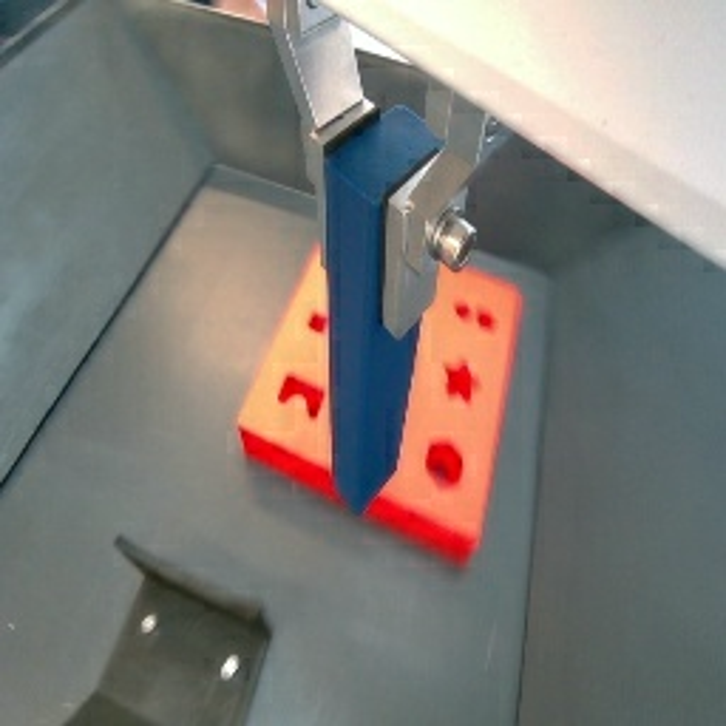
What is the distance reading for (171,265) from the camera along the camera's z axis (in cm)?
55.6

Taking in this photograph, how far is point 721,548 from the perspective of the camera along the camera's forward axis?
0.308 meters

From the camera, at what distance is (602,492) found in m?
0.390

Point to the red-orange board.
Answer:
[412, 415]

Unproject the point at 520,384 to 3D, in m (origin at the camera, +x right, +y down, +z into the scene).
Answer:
(0.188, 0.018, 0.500)

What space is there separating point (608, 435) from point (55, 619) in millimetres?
509

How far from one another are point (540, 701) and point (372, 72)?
0.512 m

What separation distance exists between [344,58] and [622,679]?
361 millimetres

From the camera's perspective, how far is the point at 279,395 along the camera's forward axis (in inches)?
16.72

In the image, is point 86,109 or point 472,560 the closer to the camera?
point 472,560

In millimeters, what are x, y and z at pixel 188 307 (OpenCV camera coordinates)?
(-199, -50, 528)

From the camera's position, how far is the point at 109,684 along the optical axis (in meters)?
0.351

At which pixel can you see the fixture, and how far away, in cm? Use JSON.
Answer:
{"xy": [177, 639], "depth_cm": 36.7}

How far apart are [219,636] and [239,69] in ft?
1.644

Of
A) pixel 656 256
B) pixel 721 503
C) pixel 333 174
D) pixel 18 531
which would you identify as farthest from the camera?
pixel 656 256

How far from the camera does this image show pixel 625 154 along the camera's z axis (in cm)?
6.2

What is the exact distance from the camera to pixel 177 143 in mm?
606

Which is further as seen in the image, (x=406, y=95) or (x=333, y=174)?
(x=406, y=95)

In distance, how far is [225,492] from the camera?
1.418 ft
